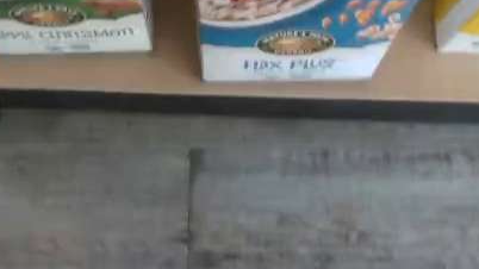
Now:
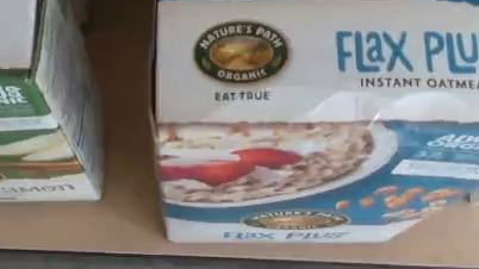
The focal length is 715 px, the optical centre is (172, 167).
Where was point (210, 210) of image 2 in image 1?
[233, 30]
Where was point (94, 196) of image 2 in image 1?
[147, 46]
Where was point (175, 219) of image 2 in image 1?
[208, 46]
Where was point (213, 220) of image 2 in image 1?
[236, 44]
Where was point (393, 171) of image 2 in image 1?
out of view
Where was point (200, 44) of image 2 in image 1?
out of view
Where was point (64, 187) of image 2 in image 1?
[126, 31]
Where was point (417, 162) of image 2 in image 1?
out of view
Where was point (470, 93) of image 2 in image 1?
out of view
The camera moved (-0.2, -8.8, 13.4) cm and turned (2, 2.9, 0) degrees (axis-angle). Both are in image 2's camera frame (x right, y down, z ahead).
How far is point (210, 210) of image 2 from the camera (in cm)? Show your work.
Same point in image 1: (233, 30)
Lens distortion: small
With the camera's turn undone = (233, 30) rotated by (-2, -2.9, 0) degrees = (196, 56)
Parallax in y = 56 - 210 = -154 px
Pixels from centre = 56 - 167 = -111 px
Depth = (focal length * move down - pixels from centre * move ahead) / parallax = (715 * (-8.8) - (-111) * 13.4) / (-154) = (-6292 - (-1487.4)) / (-154) = -4804.6 / (-154) = 31.2 cm
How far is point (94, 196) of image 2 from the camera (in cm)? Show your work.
Same point in image 1: (147, 46)
Lens distortion: small
With the camera's turn undone = (147, 46) rotated by (-2, -2.9, 0) degrees = (111, 71)
Parallax in y = 71 - 196 = -125 px
Pixels from centre = 71 - 167 = -96 px
Depth = (focal length * move down - pixels from centre * move ahead) / parallax = (715 * (-8.8) - (-96) * 13.4) / (-125) = (-6292 - (-1286.4)) / (-125) = -5005.6 / (-125) = 40.0 cm
